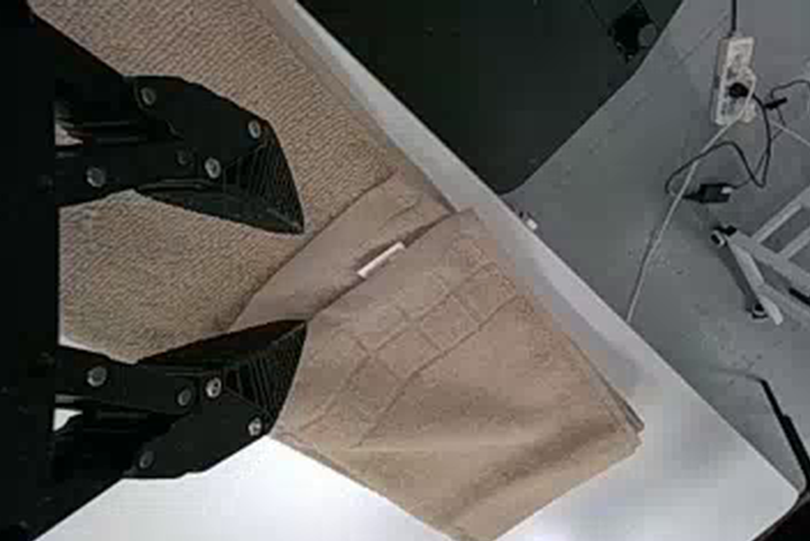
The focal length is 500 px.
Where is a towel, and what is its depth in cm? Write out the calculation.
Location: (454, 406)
Endpoints: (354, 480), (553, 320)
Size in the image = sqrt((553 - 354)^2 + (480 - 320)^2) = 255 px
Physical size ≈ 17.4 cm
Distance from the camera = focal length * physical size / size in the image = 500 * 17.4 / 255 = 34.1 cm
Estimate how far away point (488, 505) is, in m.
0.401
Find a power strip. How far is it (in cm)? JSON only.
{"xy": [735, 51], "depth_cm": 117.0}
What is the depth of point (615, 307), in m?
1.524
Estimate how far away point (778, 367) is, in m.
1.995
